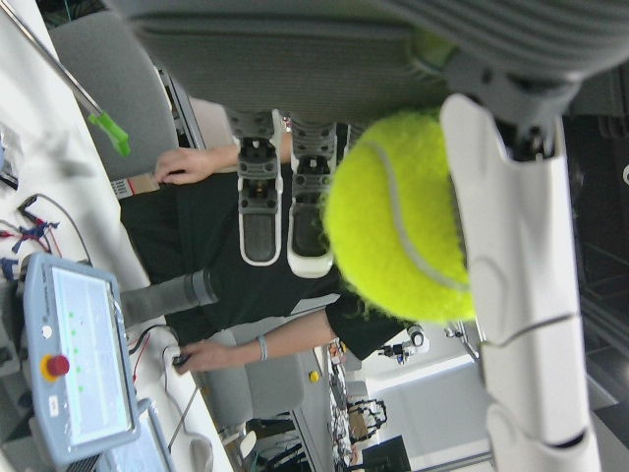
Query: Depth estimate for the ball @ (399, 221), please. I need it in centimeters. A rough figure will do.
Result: 15 centimeters.
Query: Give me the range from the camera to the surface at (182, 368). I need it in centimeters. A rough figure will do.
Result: I'd say 118 centimeters.
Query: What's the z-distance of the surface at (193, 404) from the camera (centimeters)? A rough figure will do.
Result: The depth is 130 centimeters.
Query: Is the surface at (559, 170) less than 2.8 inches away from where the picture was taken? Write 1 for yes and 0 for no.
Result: 0
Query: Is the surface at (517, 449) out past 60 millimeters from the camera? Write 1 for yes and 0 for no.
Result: 1
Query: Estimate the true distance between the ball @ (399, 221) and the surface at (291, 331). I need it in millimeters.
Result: It's about 1257 millimeters.
